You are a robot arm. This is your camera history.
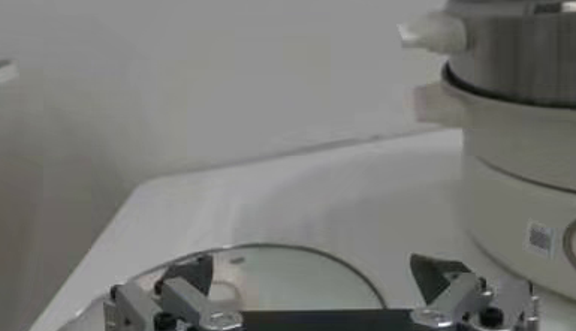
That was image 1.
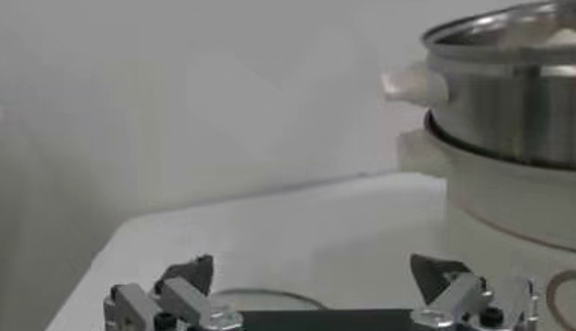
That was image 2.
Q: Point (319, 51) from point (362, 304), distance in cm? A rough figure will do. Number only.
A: 36
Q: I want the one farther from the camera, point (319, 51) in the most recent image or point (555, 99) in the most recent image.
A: point (319, 51) in the most recent image
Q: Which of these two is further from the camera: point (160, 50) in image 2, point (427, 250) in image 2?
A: point (160, 50) in image 2
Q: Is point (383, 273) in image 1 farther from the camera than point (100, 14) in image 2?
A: No.
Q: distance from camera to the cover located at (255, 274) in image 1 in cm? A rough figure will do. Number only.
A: 45
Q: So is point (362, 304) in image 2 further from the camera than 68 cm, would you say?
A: No.
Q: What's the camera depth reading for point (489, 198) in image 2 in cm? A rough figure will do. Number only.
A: 34
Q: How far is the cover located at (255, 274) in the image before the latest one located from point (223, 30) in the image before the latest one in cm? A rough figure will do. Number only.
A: 36
